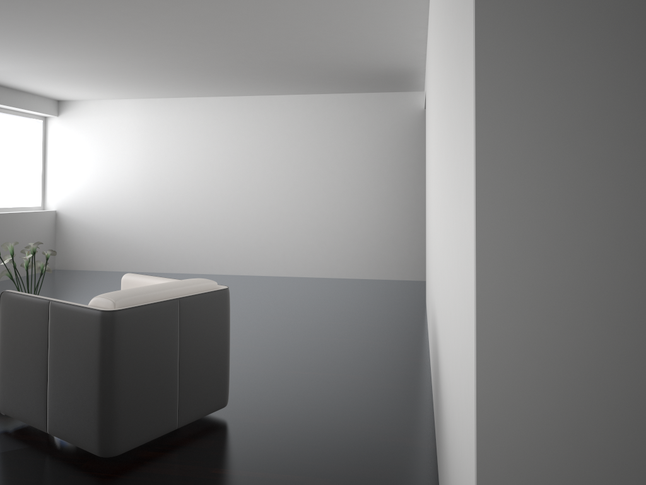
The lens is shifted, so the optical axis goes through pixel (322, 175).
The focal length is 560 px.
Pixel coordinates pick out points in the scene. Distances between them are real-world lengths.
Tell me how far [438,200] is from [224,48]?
11.4 feet

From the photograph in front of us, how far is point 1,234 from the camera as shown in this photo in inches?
282

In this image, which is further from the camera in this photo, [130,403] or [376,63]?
[376,63]

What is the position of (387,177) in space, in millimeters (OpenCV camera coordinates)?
(856, 18, 7424)

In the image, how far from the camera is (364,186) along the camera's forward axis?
7.47 meters

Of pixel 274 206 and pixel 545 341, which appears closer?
pixel 545 341

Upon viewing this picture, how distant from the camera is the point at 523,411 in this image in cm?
80

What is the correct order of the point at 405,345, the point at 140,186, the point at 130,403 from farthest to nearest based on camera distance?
the point at 140,186, the point at 405,345, the point at 130,403

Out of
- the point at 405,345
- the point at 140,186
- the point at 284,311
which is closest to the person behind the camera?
the point at 405,345

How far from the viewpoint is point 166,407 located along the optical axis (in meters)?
2.55

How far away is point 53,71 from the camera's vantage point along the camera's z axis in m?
6.25

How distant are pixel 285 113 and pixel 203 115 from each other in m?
1.19

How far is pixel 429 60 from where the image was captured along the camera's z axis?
4.13 m

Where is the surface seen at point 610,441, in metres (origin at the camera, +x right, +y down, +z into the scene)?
(0.40, 0.37, 0.78)

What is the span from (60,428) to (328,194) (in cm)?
529

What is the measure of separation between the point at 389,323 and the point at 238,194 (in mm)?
3514

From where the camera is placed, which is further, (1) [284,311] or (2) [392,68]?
(2) [392,68]

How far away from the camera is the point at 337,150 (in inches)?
297

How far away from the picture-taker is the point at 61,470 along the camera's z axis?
7.59 feet

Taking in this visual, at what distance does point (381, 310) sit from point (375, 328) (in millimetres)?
722

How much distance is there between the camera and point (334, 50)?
5.27 meters

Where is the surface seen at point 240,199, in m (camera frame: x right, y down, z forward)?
(-1.15, 0.33, 7.76)

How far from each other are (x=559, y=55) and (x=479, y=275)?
34 centimetres
